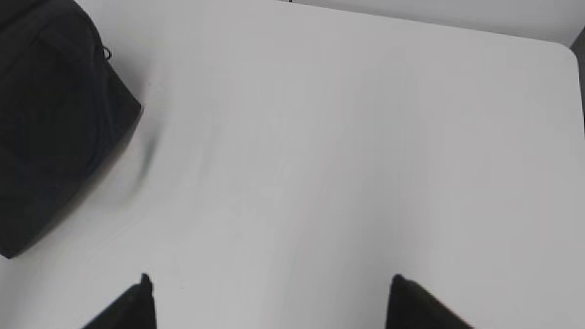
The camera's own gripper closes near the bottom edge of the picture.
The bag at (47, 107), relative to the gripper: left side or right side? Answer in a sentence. With the gripper as reference, the bag at (47, 107) sits to the left.
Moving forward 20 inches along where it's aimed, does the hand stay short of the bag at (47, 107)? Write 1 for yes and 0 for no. 0
